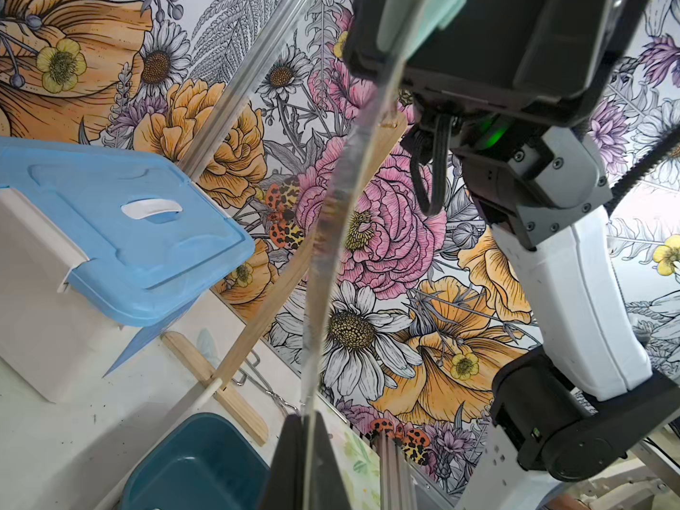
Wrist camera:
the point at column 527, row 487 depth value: 13.3 in
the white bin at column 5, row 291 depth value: 11.3 in
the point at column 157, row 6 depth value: 16.5 in
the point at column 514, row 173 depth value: 8.6 in
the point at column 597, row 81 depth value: 5.2 in
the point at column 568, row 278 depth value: 10.3 in
